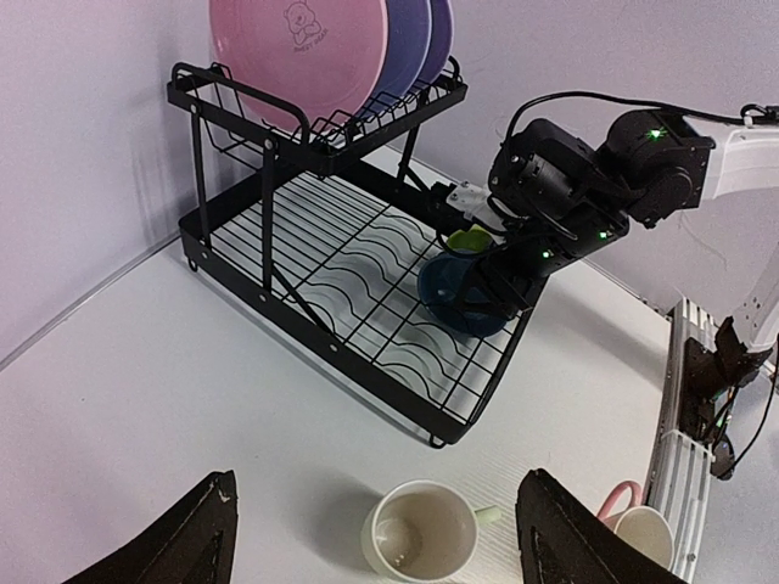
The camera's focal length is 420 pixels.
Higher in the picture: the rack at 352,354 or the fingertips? the rack at 352,354
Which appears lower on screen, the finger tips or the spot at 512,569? the spot at 512,569
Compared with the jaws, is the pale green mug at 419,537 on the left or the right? right
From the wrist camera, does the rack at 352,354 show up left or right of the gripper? left
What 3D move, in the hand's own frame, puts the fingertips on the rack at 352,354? 1.0 inches to the left, then 5.5 inches down, then 10.5 inches forward
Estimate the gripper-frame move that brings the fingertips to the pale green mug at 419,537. 1.5 inches to the right, then 10.7 inches down, then 5.7 inches forward
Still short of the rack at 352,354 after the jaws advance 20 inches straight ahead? no
